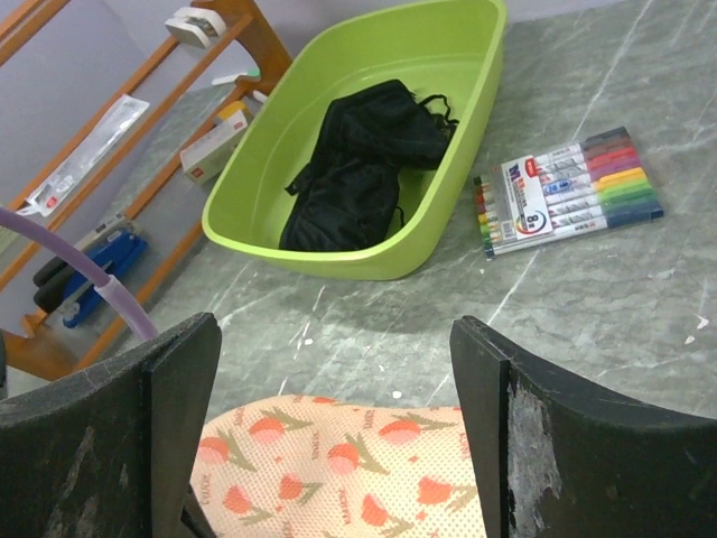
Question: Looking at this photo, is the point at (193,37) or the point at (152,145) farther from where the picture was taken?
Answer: The point at (152,145).

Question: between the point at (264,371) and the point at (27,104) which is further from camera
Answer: The point at (27,104).

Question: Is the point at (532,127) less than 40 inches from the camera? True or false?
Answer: True.

